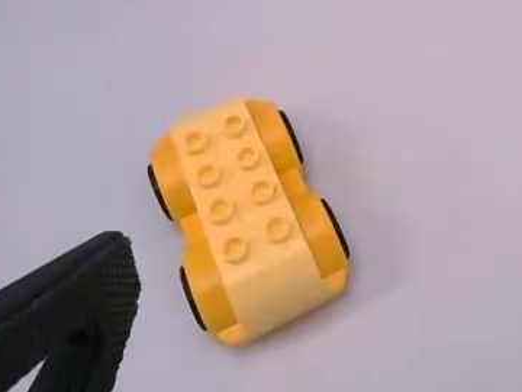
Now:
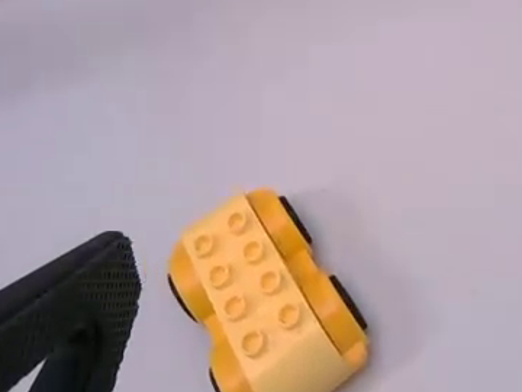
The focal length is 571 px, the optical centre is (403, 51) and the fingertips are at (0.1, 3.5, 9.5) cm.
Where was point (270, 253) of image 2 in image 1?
[264, 163]
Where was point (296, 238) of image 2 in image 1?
[290, 155]
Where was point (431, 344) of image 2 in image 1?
[410, 284]
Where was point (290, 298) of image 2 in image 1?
[280, 211]
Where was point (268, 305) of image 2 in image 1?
[256, 215]
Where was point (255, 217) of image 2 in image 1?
[253, 124]
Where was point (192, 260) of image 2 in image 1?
[179, 155]
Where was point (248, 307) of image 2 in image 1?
[235, 212]
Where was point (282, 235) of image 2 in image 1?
[276, 149]
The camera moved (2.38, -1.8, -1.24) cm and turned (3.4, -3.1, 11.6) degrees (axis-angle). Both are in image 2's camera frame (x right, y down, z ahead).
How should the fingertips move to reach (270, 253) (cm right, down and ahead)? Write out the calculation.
Same point in image 1: (264, 163)
Lens distortion: small
With the camera's turn undone = (264, 163) rotated by (-3.4, 3.1, -11.6) degrees = (323, 220)
Parallax in x = 323 - 270 = 53 px
Pixels from centre = 323 - 403 = -80 px
Depth = (focal length * move right - pixels from centre * move ahead) / parallax = (571 * 2.38 - (-80) * (-1.24)) / 53 = (1358.98 - 99.2) / 53 = 1259.78 / 53 = 23.8 cm
Right of the camera = (x - centre x) * depth / focal length = (270 - 403) * 23.8 / 571 = -5.5 cm
Down from the camera = (y - centre y) * depth / focal length = (253 - 51) * 23.8 / 571 = 8.4 cm
From the fingertips = (right, down, depth) - fingertips = (-5.5, 8.4, 23.8) - (0.1, 3.5, 9.5) = (-5.6, 4.9, 14.3) cm
Would closing now pinch that exact spot? no
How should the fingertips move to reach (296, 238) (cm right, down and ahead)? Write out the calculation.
Same point in image 1: (290, 155)
Lens distortion: small
With the camera's turn undone = (290, 155) rotated by (-3.4, 3.1, -11.6) degrees = (347, 207)
Parallax in x = 347 - 296 = 51 px
Pixels from centre = 347 - 403 = -56 px
Depth = (focal length * move right - pixels from centre * move ahead) / parallax = (571 * 2.38 - (-56) * (-1.24)) / 51 = (1358.98 - 69.44) / 51 = 1289.54 / 51 = 25.3 cm
Right of the camera = (x - centre x) * depth / focal length = (296 - 403) * 25.3 / 571 = -4.7 cm
Down from the camera = (y - centre y) * depth / focal length = (238 - 51) * 25.3 / 571 = 8.3 cm
From the fingertips = (right, down, depth) - fingertips = (-4.7, 8.3, 25.3) - (0.1, 3.5, 9.5) = (-4.8, 4.8, 15.8) cm
Would closing now pinch that exact spot? no
